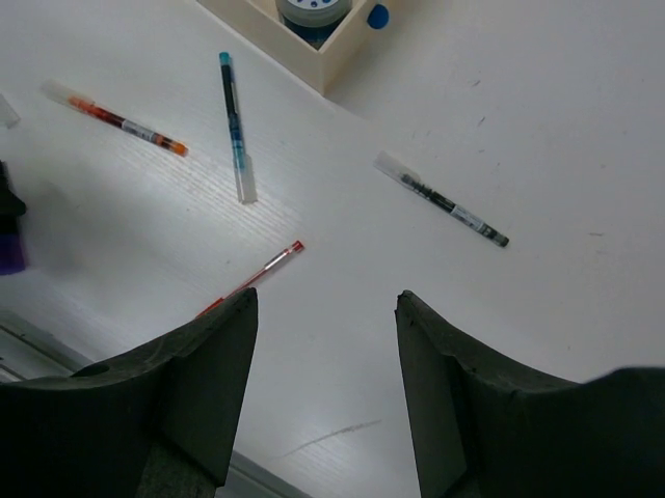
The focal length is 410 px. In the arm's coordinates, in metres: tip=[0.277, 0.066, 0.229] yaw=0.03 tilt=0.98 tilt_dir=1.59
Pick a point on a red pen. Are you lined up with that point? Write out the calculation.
Red pen: pixel (276, 260)
Where the gripper would land if it went straight down: (331, 293)
Error right in the picture ≈ -0.048 m
Error up in the picture ≈ 0.027 m
Picture right, in the arm's axes = (cos(yaw), sin(yaw)) = (cos(0.03), sin(0.03)) = (1.000, 0.030)
Picture up, in the arm's axes = (-sin(yaw), cos(yaw)) = (-0.030, 1.000)
Move = error right * picture right + error up * picture up = -0.048 * (1.000, 0.030) + 0.027 * (-0.030, 1.000) = (-0.049, 0.026) m
Goal = tip + move = (0.277, 0.066) + (-0.049, 0.026) = (0.228, 0.092) m
Distance to move = sqrt((-0.049)^2 + 0.026^2) = 0.055 m
Lined up (within 0.02 m)? 0.055 >= 0.02, so no
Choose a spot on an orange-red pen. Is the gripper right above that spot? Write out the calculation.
Orange-red pen: pixel (120, 123)
Where the gripper would land if it went straight down: (331, 293)
Error right in the picture ≈ -0.193 m
Error up in the picture ≈ 0.150 m
Picture right, in the arm's axes = (cos(yaw), sin(yaw)) = (cos(0.03), sin(0.03)) = (1.000, 0.030)
Picture up, in the arm's axes = (-sin(yaw), cos(yaw)) = (-0.030, 1.000)
Move = error right * picture right + error up * picture up = -0.193 * (1.000, 0.030) + 0.150 * (-0.030, 1.000) = (-0.198, 0.144) m
Goal = tip + move = (0.277, 0.066) + (-0.198, 0.144) = (0.079, 0.210) m
Distance to move = sqrt((-0.198)^2 + 0.144^2) = 0.245 m
Lined up (within 0.02 m)? 0.245 >= 0.02, so no
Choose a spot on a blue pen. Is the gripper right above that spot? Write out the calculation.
Blue pen: pixel (236, 129)
Where the gripper would land if it went straight down: (331, 293)
Error right in the picture ≈ -0.088 m
Error up in the picture ≈ 0.147 m
Picture right, in the arm's axes = (cos(yaw), sin(yaw)) = (cos(0.03), sin(0.03)) = (1.000, 0.030)
Picture up, in the arm's axes = (-sin(yaw), cos(yaw)) = (-0.030, 1.000)
Move = error right * picture right + error up * picture up = -0.088 * (1.000, 0.030) + 0.147 * (-0.030, 1.000) = (-0.092, 0.144) m
Goal = tip + move = (0.277, 0.066) + (-0.092, 0.144) = (0.185, 0.210) m
Distance to move = sqrt((-0.092)^2 + 0.144^2) = 0.171 m
Lined up (within 0.02 m)? 0.171 >= 0.02, so no
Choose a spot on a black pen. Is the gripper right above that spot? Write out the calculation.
Black pen: pixel (447, 202)
Where the gripper would land if it went straight down: (331, 293)
Error right in the picture ≈ 0.103 m
Error up in the picture ≈ 0.081 m
Picture right, in the arm's axes = (cos(yaw), sin(yaw)) = (cos(0.03), sin(0.03)) = (1.000, 0.030)
Picture up, in the arm's axes = (-sin(yaw), cos(yaw)) = (-0.030, 1.000)
Move = error right * picture right + error up * picture up = 0.103 * (1.000, 0.030) + 0.081 * (-0.030, 1.000) = (0.101, 0.084) m
Goal = tip + move = (0.277, 0.066) + (0.101, 0.084) = (0.378, 0.150) m
Distance to move = sqrt(0.101^2 + 0.084^2) = 0.131 m
Lined up (within 0.02 m)? 0.131 >= 0.02, so no
